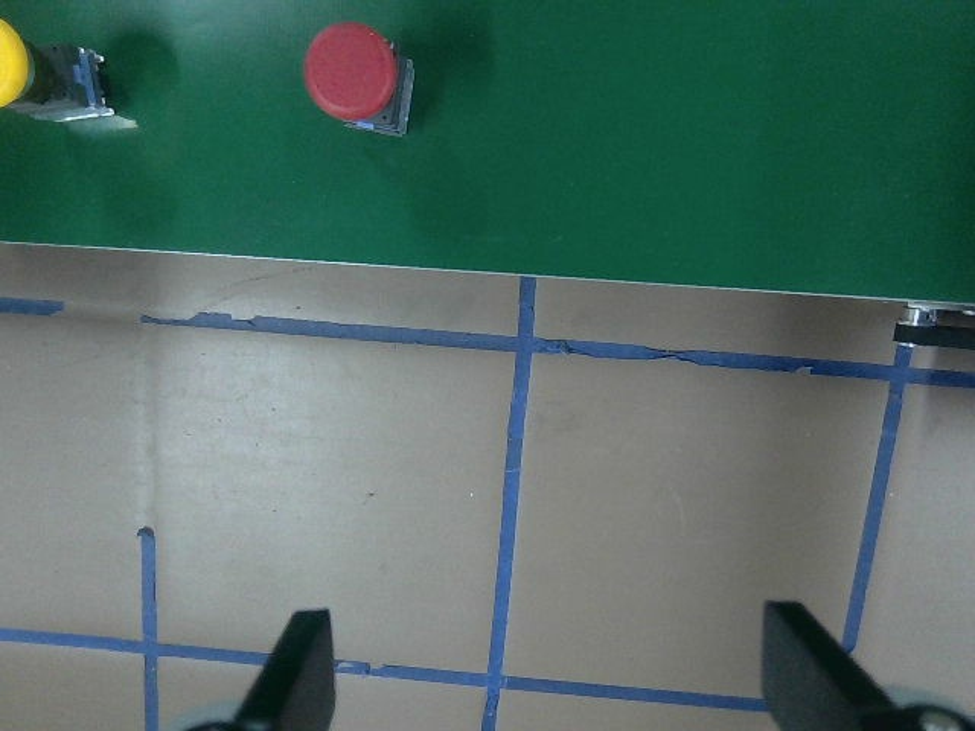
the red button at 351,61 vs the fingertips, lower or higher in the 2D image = Higher
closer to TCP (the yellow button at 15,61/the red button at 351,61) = The red button
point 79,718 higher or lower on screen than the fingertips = Lower
